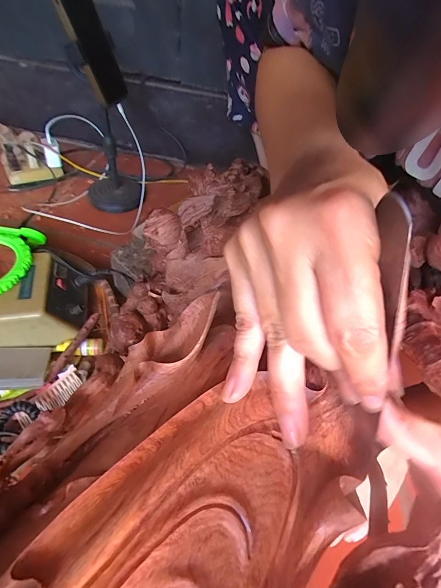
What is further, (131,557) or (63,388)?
(63,388)

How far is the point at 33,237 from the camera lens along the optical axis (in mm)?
458

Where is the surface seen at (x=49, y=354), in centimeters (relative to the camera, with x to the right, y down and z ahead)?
(-21.4, 7.5, 40.7)

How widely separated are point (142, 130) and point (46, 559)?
0.718 metres

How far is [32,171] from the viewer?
2.049 ft

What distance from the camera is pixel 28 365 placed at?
391 mm

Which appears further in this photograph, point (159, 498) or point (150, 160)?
point (150, 160)

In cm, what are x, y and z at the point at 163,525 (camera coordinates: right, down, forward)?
(-1.8, 7.5, 10.5)

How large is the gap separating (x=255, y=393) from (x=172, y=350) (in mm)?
63

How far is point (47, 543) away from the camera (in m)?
0.100

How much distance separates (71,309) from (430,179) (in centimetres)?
40.5

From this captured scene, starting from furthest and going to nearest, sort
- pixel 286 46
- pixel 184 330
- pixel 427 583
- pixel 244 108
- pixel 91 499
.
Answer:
pixel 244 108, pixel 286 46, pixel 184 330, pixel 91 499, pixel 427 583

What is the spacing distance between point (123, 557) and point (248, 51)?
18.76 inches

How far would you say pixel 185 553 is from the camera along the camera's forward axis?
0.103m

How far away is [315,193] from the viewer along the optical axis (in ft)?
0.397

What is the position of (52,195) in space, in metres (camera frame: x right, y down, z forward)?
(-0.325, -0.190, 0.630)

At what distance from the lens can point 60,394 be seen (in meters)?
0.363

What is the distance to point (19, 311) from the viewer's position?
1.229 ft

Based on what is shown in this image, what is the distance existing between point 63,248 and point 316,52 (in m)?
0.439

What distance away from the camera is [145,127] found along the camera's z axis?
0.671 metres

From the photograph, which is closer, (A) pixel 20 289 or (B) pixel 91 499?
(B) pixel 91 499

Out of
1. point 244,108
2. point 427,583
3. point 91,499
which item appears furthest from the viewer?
point 244,108

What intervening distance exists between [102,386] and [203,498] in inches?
3.83
